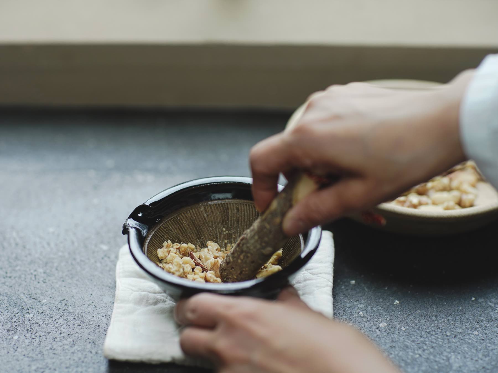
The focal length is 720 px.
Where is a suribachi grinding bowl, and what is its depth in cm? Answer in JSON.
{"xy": [205, 225], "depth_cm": 54.6}
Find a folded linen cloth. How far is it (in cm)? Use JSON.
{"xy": [155, 308], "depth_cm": 50.7}
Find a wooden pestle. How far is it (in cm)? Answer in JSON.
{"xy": [264, 233], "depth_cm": 47.7}
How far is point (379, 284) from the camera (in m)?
0.546
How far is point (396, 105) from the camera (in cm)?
42.9
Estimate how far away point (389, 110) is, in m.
0.427
